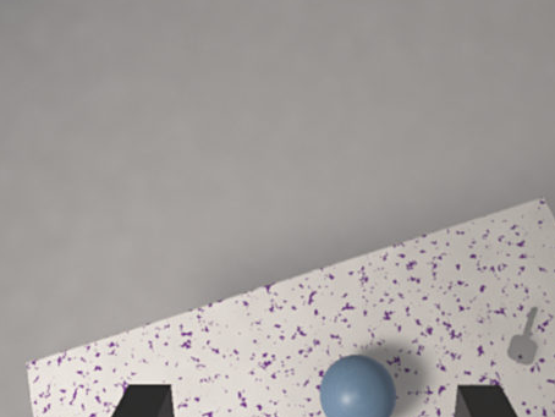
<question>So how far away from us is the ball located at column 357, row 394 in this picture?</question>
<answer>1.4 feet.</answer>
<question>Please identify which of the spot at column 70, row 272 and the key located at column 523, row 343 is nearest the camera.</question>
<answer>The key located at column 523, row 343.</answer>
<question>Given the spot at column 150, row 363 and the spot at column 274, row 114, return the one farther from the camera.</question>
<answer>The spot at column 274, row 114.</answer>
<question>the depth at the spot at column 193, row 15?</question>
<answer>4.7 feet.</answer>
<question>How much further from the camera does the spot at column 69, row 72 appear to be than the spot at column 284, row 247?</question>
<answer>0.7 feet.</answer>
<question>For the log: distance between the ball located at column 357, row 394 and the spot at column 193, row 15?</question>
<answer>4.1 feet.</answer>
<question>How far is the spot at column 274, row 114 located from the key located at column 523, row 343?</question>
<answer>3.1 feet.</answer>
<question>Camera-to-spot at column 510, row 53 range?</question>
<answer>4.3 feet.</answer>
